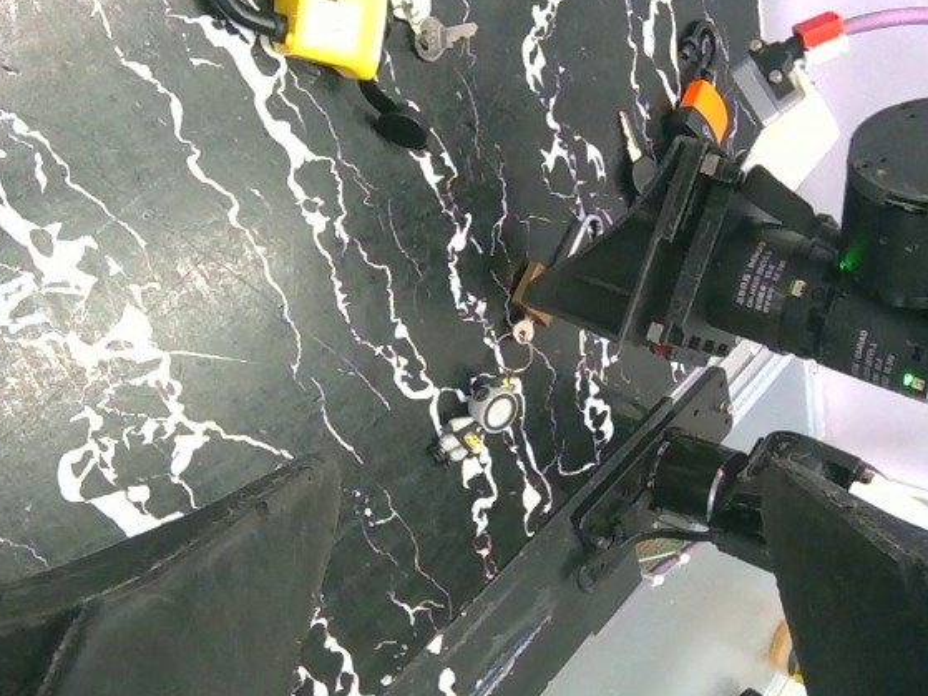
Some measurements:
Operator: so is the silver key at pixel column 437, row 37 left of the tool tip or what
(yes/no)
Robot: Yes.
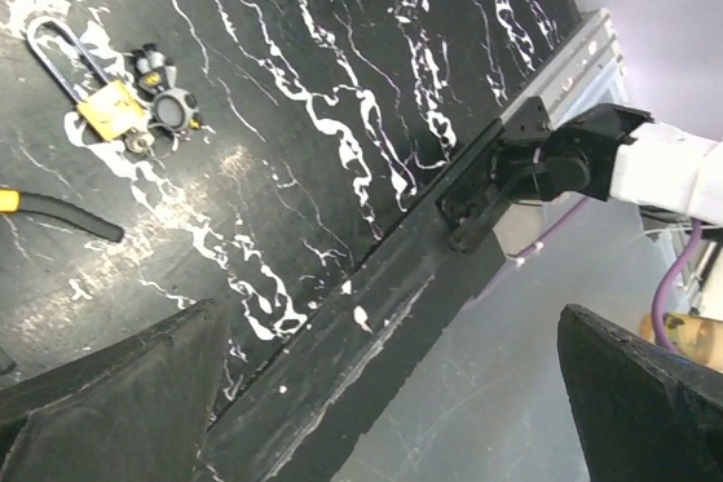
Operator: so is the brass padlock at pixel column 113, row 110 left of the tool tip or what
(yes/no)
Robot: Yes.
